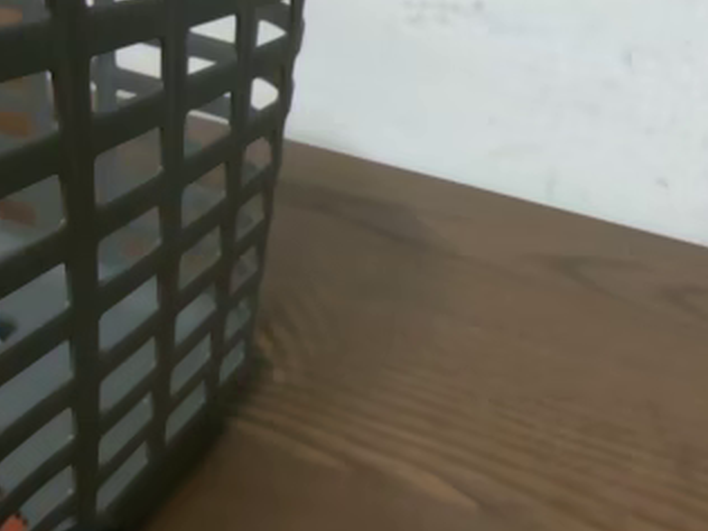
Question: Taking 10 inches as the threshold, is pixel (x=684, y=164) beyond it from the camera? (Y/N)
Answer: Y.

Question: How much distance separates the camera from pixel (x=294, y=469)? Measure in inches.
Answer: About 12.9 inches.

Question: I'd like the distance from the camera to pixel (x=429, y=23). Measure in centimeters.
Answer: About 56.9 centimeters.

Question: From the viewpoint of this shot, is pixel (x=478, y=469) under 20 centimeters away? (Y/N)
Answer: N.

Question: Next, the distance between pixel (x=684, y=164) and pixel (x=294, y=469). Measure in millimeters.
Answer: About 392 millimeters.

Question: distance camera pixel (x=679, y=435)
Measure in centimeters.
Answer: About 35.8 centimeters.

